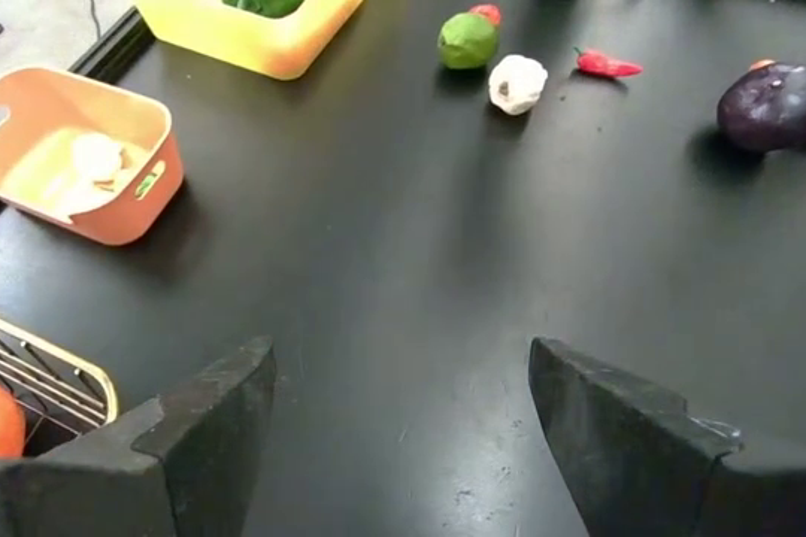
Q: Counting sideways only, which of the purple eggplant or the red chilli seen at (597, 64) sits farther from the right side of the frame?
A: The red chilli
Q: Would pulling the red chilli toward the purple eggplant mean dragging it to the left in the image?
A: No
